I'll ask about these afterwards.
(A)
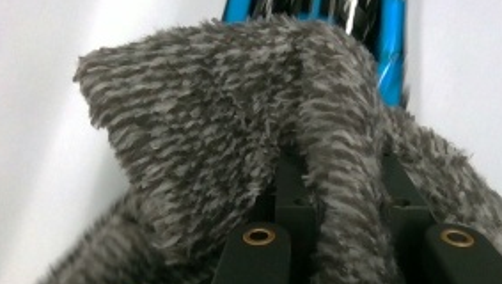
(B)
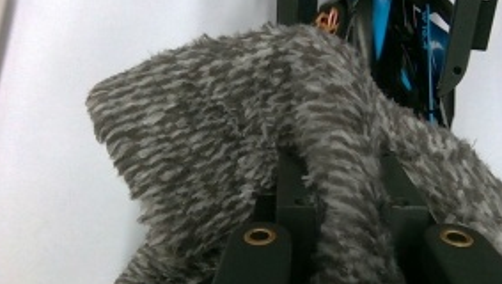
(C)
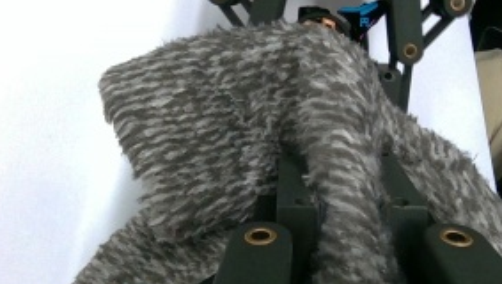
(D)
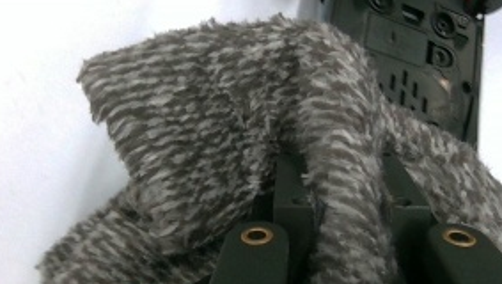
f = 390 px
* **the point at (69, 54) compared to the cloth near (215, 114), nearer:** The cloth near (215, 114).
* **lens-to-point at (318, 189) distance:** 7.3 cm.
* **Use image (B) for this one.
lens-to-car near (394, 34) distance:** 13.9 cm.
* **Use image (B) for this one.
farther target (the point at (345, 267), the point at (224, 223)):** The point at (224, 223).
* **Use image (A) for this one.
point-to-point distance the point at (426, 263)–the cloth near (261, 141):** 4.4 cm.
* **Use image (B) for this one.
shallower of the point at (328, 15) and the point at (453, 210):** The point at (453, 210).
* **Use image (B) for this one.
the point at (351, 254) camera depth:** 6.4 cm.
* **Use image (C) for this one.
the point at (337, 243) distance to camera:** 6.6 cm.
